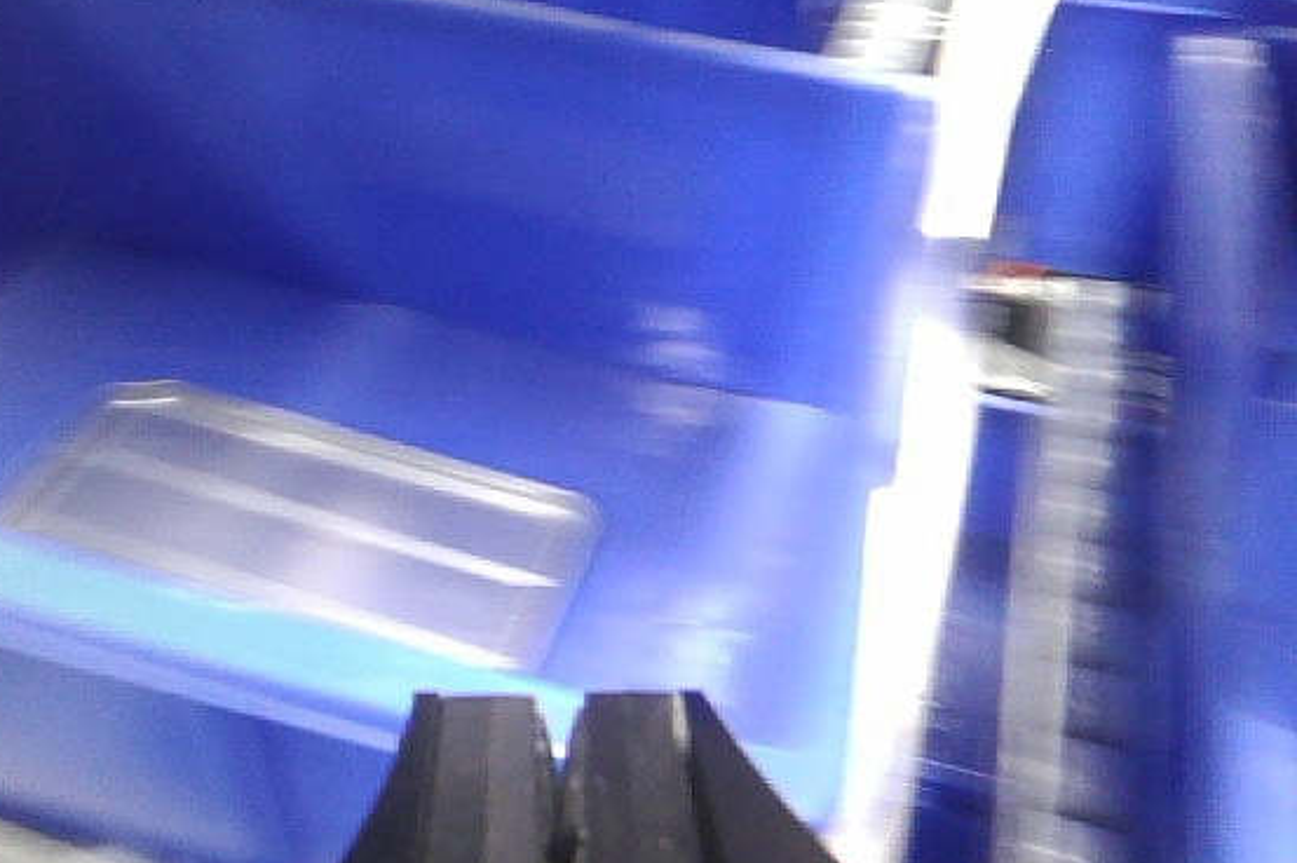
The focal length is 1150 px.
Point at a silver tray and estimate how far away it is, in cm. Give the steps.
Location: (301, 517)
Edges: (64, 447), (572, 591)
Apparent size = sqrt((572 - 64)^2 + (591 - 447)^2) = 528 px
Real size: about 24.1 cm
Distance from the camera = focal length * real size / apparent size = 1150 * 24.1 / 528 = 52.5 cm
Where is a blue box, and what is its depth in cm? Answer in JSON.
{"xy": [500, 141], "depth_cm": 52.4}
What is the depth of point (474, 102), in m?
0.516
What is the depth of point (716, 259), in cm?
52.8
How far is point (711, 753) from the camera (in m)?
0.102
